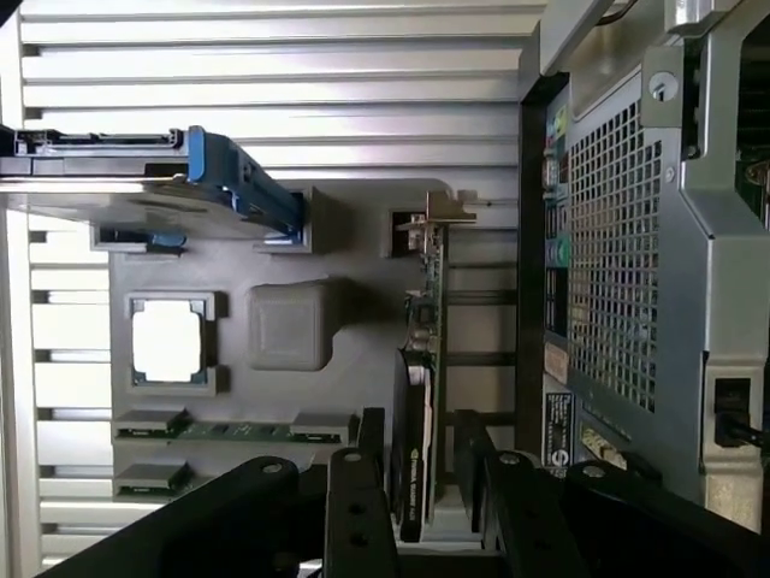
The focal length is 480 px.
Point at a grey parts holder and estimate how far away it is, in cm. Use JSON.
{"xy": [172, 324], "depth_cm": 29.2}
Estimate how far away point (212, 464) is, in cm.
30.9
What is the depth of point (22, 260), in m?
0.313
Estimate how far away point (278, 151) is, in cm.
30.7
